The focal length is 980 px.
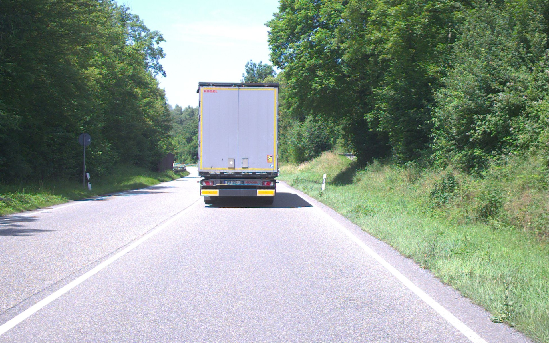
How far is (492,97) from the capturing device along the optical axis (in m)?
29.1

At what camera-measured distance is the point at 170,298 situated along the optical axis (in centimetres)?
1087

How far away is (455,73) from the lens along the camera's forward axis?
36232mm

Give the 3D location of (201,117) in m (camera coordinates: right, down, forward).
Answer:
(-2.20, -1.53, 30.11)

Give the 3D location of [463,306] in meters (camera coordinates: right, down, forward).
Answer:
(2.05, 1.48, 10.57)

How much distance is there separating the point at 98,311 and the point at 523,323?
4.15m

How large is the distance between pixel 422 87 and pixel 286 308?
3281cm

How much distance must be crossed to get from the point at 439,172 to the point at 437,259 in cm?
2173

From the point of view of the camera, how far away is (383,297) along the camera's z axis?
11.1 meters

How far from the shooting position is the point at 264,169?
3064 centimetres

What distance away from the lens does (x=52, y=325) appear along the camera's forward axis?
29.6 feet

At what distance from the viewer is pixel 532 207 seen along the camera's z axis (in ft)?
71.4

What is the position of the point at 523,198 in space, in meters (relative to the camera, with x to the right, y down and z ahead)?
(5.96, 0.71, 23.22)

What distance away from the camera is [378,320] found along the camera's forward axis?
31.3 feet

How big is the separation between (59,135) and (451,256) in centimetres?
4424

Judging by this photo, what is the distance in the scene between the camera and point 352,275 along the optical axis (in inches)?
529

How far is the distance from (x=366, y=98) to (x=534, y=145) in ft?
106

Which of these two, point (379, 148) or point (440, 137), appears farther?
point (379, 148)

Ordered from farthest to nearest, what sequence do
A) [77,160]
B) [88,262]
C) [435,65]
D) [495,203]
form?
[77,160] > [435,65] > [495,203] > [88,262]

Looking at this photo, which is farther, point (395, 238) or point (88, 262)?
point (395, 238)

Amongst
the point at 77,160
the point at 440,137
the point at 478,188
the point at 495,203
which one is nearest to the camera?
the point at 495,203

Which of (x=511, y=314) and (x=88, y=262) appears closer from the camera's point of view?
(x=511, y=314)

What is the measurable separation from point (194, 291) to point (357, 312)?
2.33 meters
